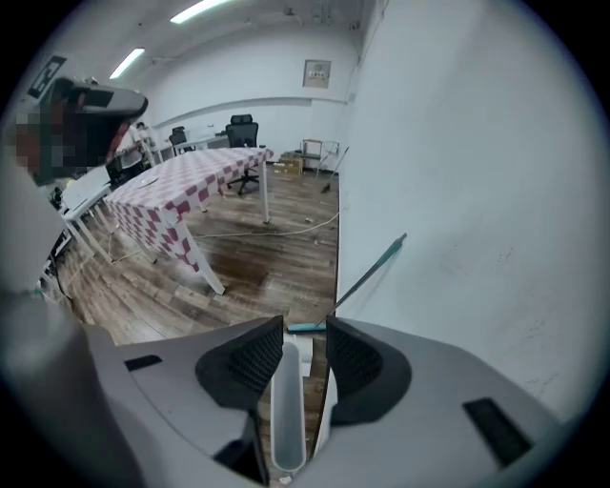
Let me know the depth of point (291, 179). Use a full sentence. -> Along the camera's viewing axis, point (291, 179) is 242.8 cm out.
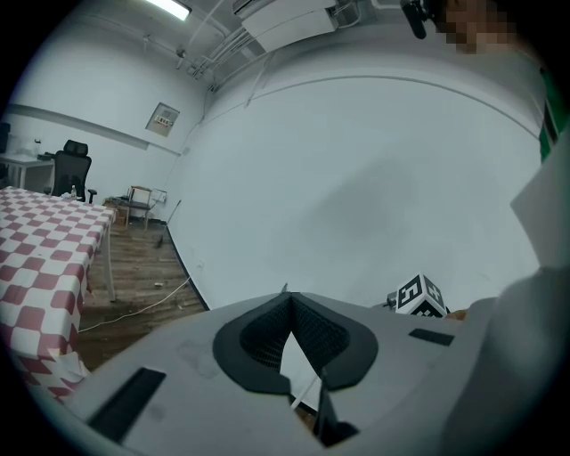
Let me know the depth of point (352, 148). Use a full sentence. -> Along the camera's viewing axis, point (352, 148) is 54.4 cm out.
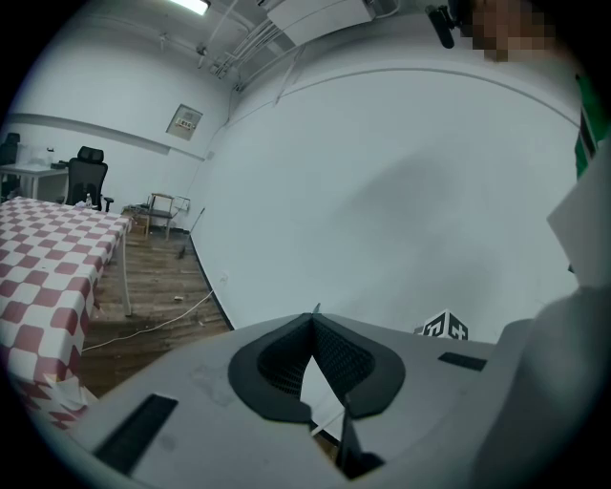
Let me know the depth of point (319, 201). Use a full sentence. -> Along the camera's viewing axis, point (319, 201) is 65.3 cm out.
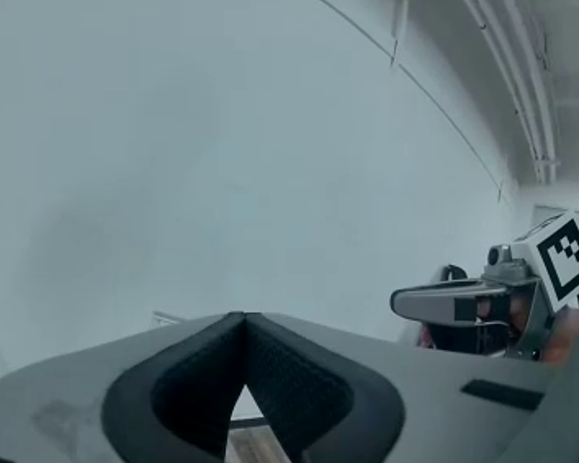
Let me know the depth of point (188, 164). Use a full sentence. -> Along the camera's viewing axis, point (188, 164) is 73.7 cm out.
